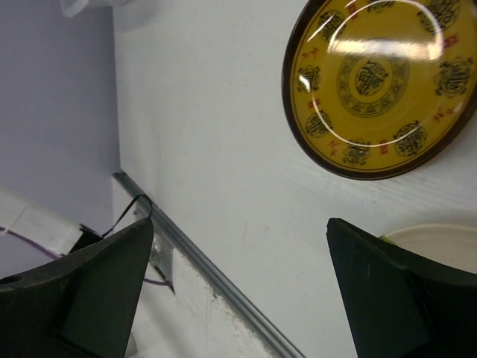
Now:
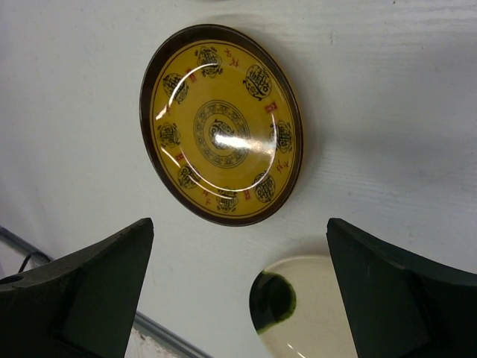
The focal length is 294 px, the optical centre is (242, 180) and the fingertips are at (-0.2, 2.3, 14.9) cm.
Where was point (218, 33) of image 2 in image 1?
out of view
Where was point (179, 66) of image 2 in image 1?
[342, 3]
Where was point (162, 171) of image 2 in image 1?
[291, 115]
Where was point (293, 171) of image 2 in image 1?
[460, 119]
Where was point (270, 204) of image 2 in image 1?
[414, 158]
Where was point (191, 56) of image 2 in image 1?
out of view
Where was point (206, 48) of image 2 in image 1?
out of view
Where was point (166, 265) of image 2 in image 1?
[262, 224]
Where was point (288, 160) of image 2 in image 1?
[456, 105]
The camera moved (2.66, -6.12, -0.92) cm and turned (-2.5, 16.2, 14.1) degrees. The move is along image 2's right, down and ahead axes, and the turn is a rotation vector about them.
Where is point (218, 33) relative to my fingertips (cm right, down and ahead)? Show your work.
Match in image 1: out of view, so can't triangulate
Depth by eye ≈ 19.7 cm
Right of the camera = (x − centre x) × depth / focal length = (218 − 242) × 19.7 / 294 = -1.6 cm
Down from the camera = (y − centre y) × depth / focal length = (33 − 180) × 19.7 / 294 = -9.8 cm
Offset = (right, down, depth) − fingertips = (-1.6, -9.8, 19.7) − (-0.2, 2.3, 14.9) = (-1.4, -12.1, 4.8) cm
Between the fingers? no
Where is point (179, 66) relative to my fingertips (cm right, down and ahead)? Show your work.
Match in image 1: (342, 3)
Lens distortion: small
Without the rotation = (342, 3) rotated by (2.5, -16.2, -14.1) degrees = (211, -18)
Parallax in y = -18 − 66 = -84 px
Pixels from centre = -18 − 180 = -198 px
Depth = (focal length × move down − pixels from centre × move ahead) / parallax = (294 × (-6.12) − (-198) × (-0.92)) / (-84) = (-1799.28 − 182.16) / (-84) = -1981.44 / (-84) = 23.6 cm
Right of the camera = (x − centre x) × depth / focal length = (179 − 242) × 23.6 / 294 = -5.1 cm
Down from the camera = (y − centre y) × depth / focal length = (66 − 180) × 23.6 / 294 = -9.2 cm
Offset = (right, down, depth) − fingertips = (-5.1, -9.2, 23.6) − (-0.2, 2.3, 14.9) = (-4.9, -11.5, 8.7) cm
Between the fingers? no
